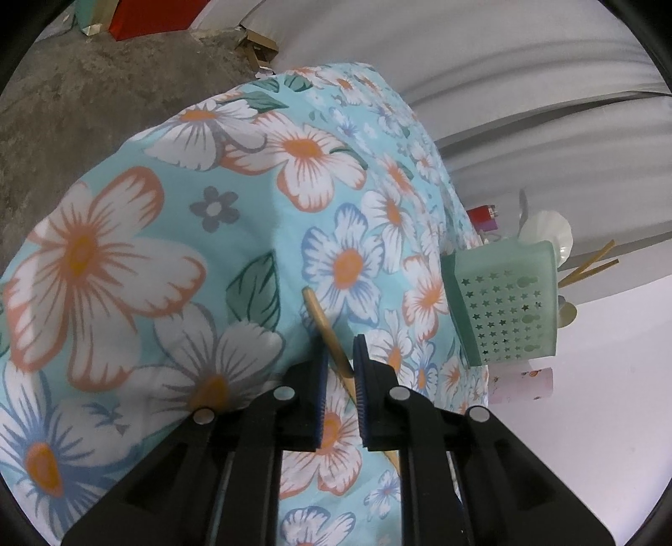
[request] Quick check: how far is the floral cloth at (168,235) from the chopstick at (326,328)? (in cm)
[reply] approximately 7.1 cm
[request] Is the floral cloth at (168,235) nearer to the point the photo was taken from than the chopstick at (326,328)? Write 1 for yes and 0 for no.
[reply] 1
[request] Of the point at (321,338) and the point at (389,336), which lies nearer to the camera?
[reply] the point at (321,338)
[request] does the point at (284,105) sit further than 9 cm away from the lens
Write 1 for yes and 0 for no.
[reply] 1
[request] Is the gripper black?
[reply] Yes, the gripper's jaws and arms are black.
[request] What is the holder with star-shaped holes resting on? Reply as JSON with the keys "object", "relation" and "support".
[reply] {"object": "holder with star-shaped holes", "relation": "on", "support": "flowered cloth"}
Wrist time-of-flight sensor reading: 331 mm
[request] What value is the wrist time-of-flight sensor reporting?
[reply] 331 mm
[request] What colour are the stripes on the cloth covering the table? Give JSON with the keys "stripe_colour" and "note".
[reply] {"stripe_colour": null, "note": "The cloth isn't striped; it has a pattern of flowers and leaves on a light blue background."}
